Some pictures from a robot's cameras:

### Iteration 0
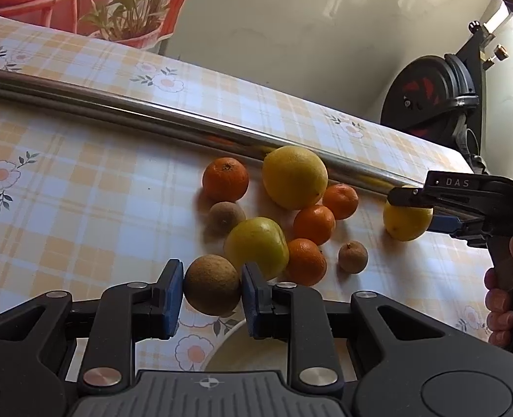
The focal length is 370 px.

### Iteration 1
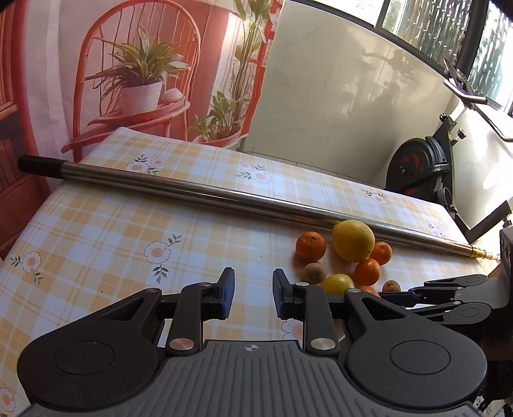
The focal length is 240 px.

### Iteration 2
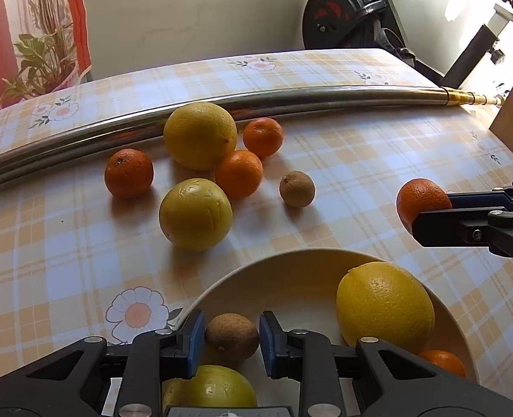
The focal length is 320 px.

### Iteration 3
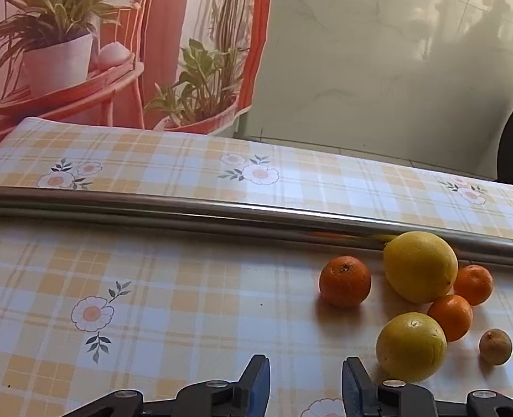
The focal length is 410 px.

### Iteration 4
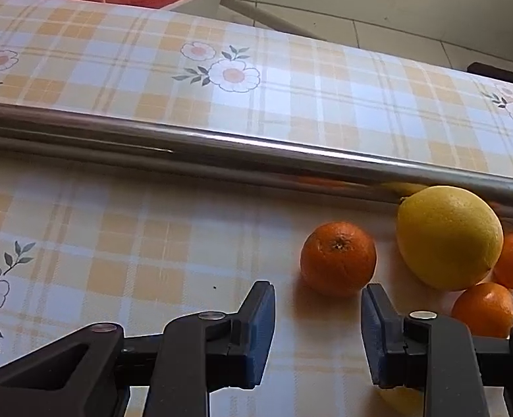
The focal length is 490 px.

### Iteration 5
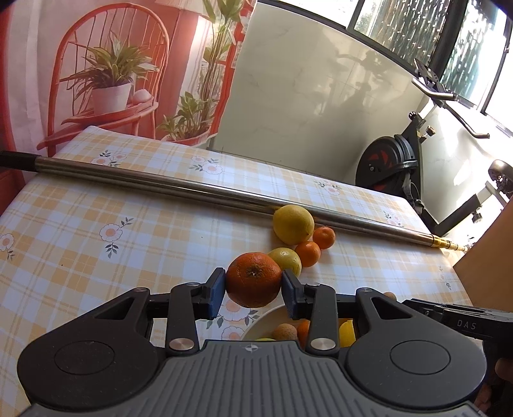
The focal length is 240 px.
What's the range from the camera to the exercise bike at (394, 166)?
It's roughly 110.6 centimeters from the lens.
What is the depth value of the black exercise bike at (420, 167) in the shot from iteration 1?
Somewhere near 106.7 centimeters.
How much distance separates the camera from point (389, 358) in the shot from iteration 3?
It's roughly 23.9 centimeters from the lens.
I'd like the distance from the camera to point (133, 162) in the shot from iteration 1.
Point (133, 162) in the shot from iteration 1 sits about 36.9 centimeters away.
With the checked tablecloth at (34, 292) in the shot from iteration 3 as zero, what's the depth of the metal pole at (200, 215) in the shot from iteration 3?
The metal pole at (200, 215) in the shot from iteration 3 is farther by 6.2 centimeters.
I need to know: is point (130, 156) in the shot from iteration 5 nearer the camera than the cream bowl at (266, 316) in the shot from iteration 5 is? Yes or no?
no
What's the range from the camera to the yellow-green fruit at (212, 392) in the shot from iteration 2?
Depth: 11.6 centimeters.
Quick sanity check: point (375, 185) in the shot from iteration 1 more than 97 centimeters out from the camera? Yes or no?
yes
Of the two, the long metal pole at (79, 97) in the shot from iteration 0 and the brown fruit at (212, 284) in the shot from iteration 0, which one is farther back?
It's the long metal pole.
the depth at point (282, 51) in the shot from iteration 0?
That's 141.0 centimeters.
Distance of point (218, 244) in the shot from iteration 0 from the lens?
I'd say 28.4 centimeters.
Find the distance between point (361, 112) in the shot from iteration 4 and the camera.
Roughly 35.9 centimeters from the viewpoint.
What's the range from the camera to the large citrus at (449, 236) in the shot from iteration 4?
Roughly 23.8 centimeters from the viewpoint.
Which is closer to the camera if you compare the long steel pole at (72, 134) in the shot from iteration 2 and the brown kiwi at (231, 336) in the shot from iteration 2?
That's the brown kiwi.
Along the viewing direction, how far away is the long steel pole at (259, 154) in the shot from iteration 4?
Its depth is about 27.6 centimeters.
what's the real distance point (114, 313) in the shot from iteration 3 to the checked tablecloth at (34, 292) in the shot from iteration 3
Estimated: 6.8 centimeters.
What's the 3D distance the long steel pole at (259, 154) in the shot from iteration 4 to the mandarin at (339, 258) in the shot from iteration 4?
Around 7.7 centimeters, point to point.
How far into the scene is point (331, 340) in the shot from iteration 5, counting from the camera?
Approximately 6.2 centimeters.
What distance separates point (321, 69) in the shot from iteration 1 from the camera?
Depth: 110.6 centimeters.
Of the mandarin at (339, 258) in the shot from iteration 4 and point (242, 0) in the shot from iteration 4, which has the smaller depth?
That's the mandarin at (339, 258) in the shot from iteration 4.
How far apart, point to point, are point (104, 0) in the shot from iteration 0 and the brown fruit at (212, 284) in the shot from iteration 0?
Around 89.4 centimeters, point to point.
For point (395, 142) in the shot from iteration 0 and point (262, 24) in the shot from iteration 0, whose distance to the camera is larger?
Point (262, 24) in the shot from iteration 0 is more distant.
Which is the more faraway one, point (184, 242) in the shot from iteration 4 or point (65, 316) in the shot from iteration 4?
Point (184, 242) in the shot from iteration 4, I'd say.
